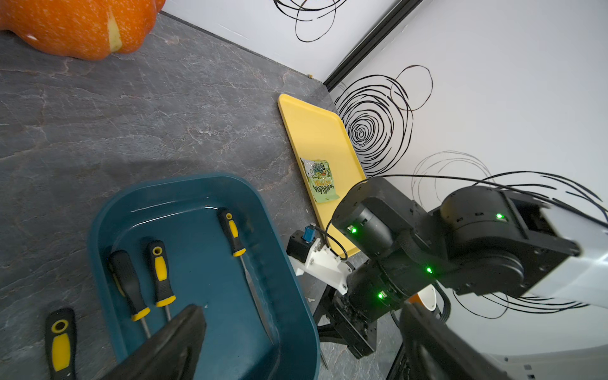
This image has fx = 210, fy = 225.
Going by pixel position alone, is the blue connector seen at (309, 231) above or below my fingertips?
Above.
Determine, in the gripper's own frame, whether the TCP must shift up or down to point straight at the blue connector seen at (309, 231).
Down.
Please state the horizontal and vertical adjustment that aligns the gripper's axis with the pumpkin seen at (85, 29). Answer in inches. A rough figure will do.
Left 8 in and up 5 in.
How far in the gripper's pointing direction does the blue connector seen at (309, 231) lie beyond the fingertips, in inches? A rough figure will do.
~6 in.
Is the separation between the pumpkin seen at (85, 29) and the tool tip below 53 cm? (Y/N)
Y.
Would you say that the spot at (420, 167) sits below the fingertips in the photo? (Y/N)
N.
